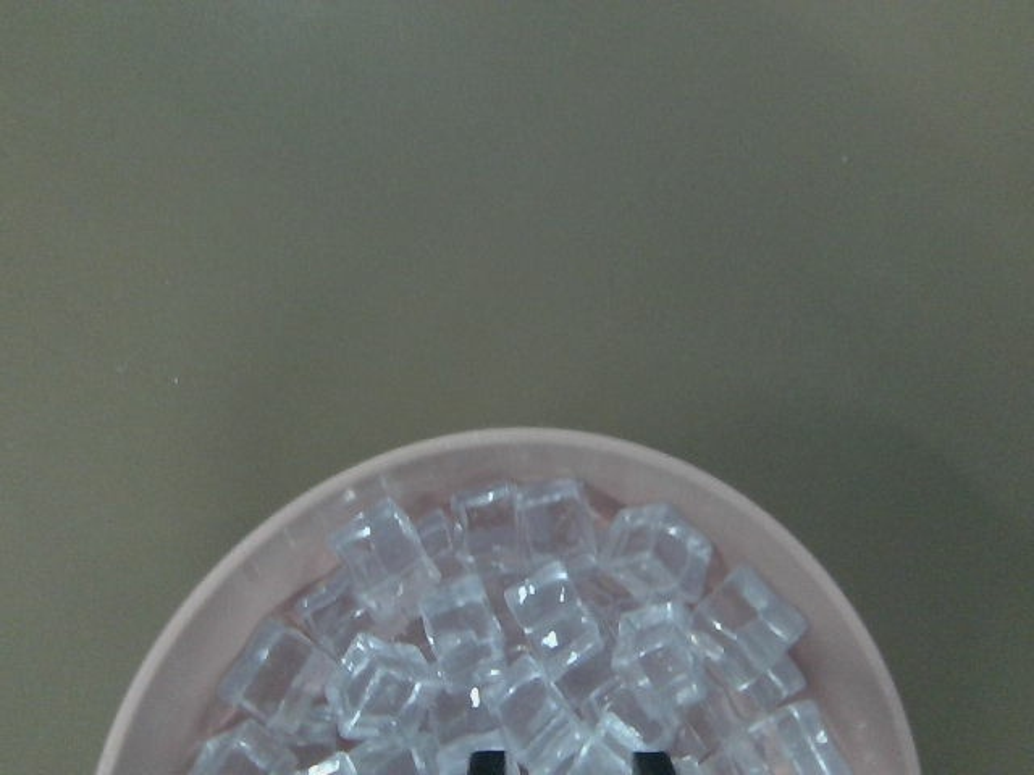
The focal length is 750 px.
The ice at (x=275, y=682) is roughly 2.5 cm across.
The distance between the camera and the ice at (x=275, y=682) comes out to 21.5 cm.
